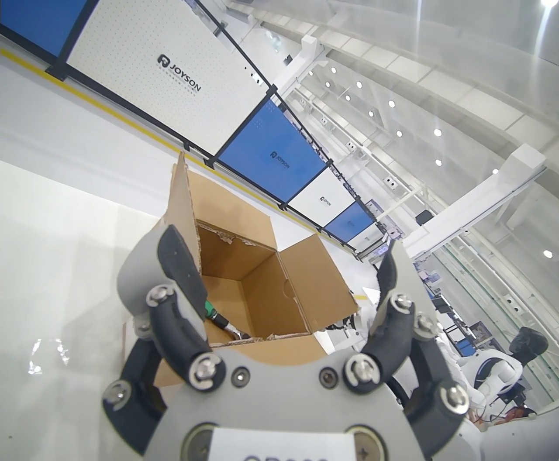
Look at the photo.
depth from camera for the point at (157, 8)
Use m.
1.44
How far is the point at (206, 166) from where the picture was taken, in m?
2.52
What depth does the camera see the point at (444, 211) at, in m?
5.87
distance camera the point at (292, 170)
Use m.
3.22
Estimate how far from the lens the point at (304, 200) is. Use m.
3.85
